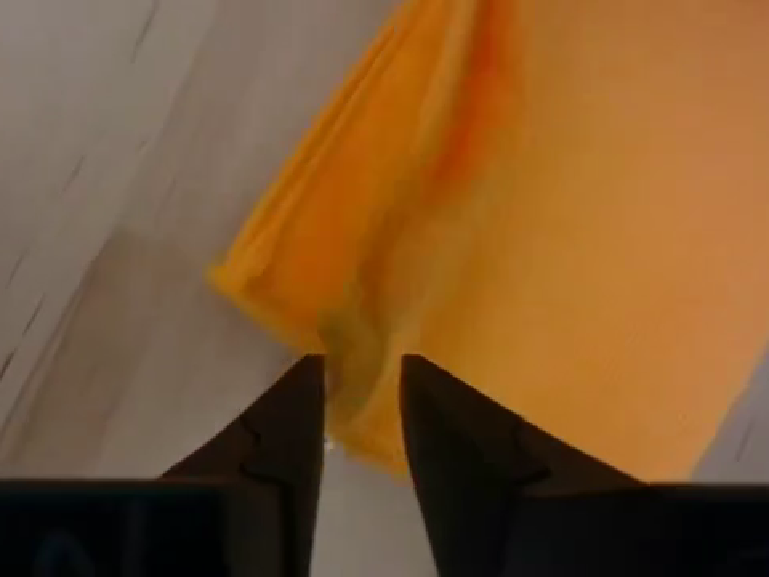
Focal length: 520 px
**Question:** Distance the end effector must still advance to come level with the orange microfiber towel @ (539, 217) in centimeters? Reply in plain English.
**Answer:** Around 4.6 cm to go.

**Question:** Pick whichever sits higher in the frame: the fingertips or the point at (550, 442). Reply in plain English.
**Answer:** In the frame, the fingertips appear higher than the point at (550, 442).

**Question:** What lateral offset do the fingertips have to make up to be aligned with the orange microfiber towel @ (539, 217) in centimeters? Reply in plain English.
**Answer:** Best guess: 5.0 cm to the right.

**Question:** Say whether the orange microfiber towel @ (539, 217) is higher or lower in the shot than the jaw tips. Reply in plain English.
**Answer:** In the shot, the orange microfiber towel @ (539, 217) appears higher than the jaw tips.

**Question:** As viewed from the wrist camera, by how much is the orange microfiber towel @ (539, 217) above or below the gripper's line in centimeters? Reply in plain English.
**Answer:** Roughly 2.6 cm up.

